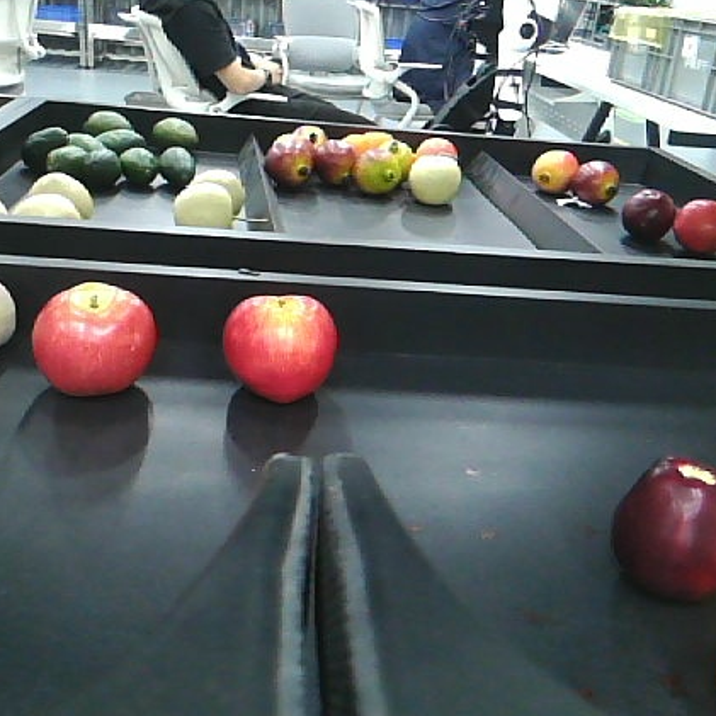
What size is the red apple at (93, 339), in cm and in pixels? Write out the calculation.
Physical span: about 10.0 cm
Edge pixels: (33, 339), (157, 339)
Span in the image = 157 - 33 = 124 px
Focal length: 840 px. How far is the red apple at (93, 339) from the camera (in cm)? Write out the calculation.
Depth = focal length * physical span / span in the image = 840 * 10.0 / 124 = 67.7 cm
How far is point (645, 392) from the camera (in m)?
0.821
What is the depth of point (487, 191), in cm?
150.0
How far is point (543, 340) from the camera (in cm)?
85.7
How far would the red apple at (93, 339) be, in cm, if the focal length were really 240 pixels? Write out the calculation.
Depth = focal length * physical span / span in the image = 240 * 10.0 / 124 = 19.4 cm
